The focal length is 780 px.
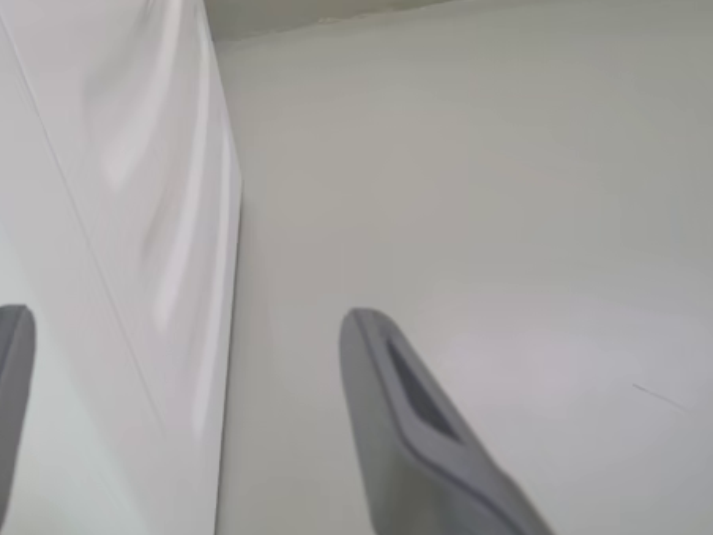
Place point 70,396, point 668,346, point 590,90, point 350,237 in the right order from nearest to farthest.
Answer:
point 70,396 < point 668,346 < point 350,237 < point 590,90

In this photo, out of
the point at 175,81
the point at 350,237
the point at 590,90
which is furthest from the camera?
the point at 590,90

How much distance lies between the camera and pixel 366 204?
74.5 cm

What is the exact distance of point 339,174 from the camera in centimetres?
78.1

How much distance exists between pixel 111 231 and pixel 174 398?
0.123 m

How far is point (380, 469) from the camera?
0.093 metres

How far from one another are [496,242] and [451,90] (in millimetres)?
253

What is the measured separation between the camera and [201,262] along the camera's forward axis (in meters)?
0.522

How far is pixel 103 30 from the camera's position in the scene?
346 mm

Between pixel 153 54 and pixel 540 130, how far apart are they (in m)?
0.466

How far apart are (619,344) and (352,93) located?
1.401ft

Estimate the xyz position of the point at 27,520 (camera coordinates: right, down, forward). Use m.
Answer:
(-0.156, 0.122, 0.345)

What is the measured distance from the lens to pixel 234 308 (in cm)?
65.0

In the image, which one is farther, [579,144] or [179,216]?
[579,144]

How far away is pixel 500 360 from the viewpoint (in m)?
0.596

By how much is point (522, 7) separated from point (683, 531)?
2.248 feet

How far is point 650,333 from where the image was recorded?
606 mm

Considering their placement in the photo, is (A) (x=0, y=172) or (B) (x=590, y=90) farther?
(B) (x=590, y=90)

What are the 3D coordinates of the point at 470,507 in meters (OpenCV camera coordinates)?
(0.010, 0.024, 0.081)

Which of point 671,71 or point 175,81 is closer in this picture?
point 175,81

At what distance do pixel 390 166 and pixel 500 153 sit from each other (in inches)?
3.97

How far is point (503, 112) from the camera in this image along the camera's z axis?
0.835 meters

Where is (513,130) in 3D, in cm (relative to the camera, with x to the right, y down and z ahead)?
(14.4, -13.4, 81.2)
